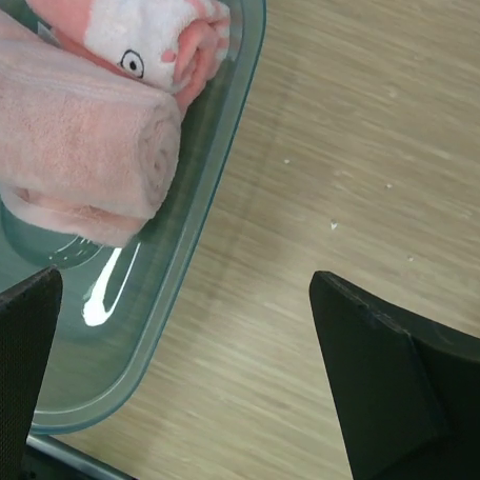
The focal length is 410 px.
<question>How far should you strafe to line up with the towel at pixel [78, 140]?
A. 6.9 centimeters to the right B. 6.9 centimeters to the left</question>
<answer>B</answer>
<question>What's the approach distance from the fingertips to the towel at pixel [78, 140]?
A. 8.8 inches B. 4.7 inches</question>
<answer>B</answer>
